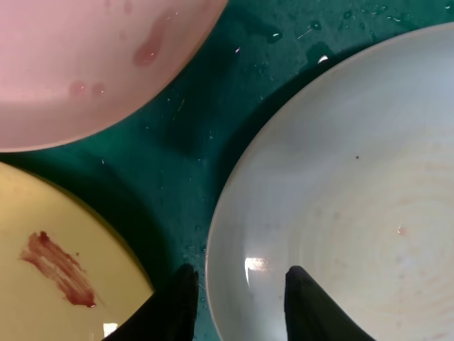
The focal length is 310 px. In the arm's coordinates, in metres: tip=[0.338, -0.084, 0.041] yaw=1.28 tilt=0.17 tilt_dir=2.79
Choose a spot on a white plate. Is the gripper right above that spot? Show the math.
White plate: pixel (374, 185)
Spot straight below the gripper: (238, 227)
Error right in the picture ≈ 0.056 m
Error up in the picture ≈ 0.018 m
Picture right, in the arm's axes = (cos(yaw), sin(yaw)) = (cos(1.28), sin(1.28)) = (0.287, 0.958)
Picture up, in the arm's axes = (-sin(yaw), cos(yaw)) = (-0.958, 0.287)
Move = error right × picture right + error up × picture up = 0.056 × (0.287, 0.958) + 0.018 × (-0.958, 0.287) = (-0.001, 0.059) m
Target = tip + move = (0.338, -0.084) + (-0.001, 0.059) = (0.337, -0.025) m
Distance to move = √((-0.001)² + 0.059²) = 0.059 m
Lined up (within 0.02 m)? 0.059 ≥ 0.02, so no
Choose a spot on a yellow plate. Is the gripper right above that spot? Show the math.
Yellow plate: pixel (11, 298)
Spot straight below the gripper: (238, 227)
Error right in the picture ≈ -0.105 m
Error up in the picture ≈ -0.037 m
Picture right, in the arm's axes = (cos(yaw), sin(yaw)) = (cos(1.28), sin(1.28)) = (0.287, 0.958)
Picture up, in the arm's axes = (-sin(yaw), cos(yaw)) = (-0.958, 0.287)
Move = error right × picture right + error up × picture up = -0.105 × (0.287, 0.958) + (-0.037) × (-0.958, 0.287) = (0.005, -0.111) m
Target = tip + move = (0.338, -0.084) + (0.005, -0.111) = (0.343, -0.195) m
Distance to move = √(0.005² + (-0.111)²) = 0.111 m
Lined up (within 0.02 m)? 0.111 ≥ 0.02, so no
